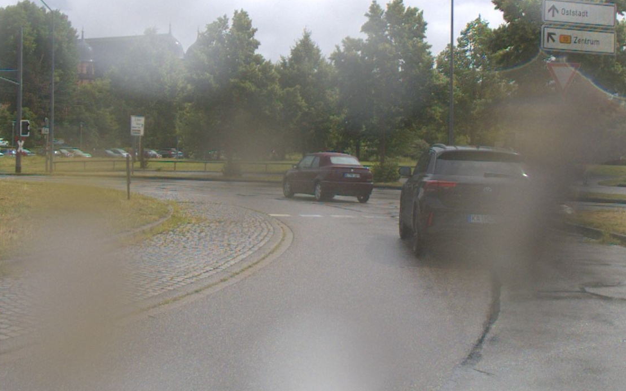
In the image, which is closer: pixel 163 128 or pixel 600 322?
pixel 600 322

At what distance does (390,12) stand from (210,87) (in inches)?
435

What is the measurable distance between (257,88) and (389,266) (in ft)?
135

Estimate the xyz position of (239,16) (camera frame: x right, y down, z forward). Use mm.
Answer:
(-4265, -10002, 52655)

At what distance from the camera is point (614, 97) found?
125 ft

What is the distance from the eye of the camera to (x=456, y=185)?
12.4m

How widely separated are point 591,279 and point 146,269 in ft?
17.6

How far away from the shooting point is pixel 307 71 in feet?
193

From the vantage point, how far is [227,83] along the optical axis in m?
52.1

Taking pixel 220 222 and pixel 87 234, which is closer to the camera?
pixel 87 234

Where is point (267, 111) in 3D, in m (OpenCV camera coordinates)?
(-2.56, -4.53, 51.44)

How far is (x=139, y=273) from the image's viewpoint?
955 cm

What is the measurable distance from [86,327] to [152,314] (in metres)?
0.80

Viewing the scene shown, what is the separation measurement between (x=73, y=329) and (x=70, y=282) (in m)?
2.01

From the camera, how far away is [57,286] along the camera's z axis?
868 centimetres

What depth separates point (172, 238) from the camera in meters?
13.1

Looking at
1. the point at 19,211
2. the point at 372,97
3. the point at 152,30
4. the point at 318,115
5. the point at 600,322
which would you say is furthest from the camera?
the point at 152,30

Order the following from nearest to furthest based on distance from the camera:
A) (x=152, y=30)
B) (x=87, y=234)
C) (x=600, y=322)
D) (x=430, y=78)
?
(x=600, y=322)
(x=87, y=234)
(x=430, y=78)
(x=152, y=30)

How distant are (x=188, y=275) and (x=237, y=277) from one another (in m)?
0.67

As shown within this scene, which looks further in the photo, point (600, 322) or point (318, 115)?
point (318, 115)

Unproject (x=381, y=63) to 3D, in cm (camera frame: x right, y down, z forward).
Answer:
(339, -629, 4552)

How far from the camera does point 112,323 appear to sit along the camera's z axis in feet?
24.3

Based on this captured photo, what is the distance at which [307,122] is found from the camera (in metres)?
57.8
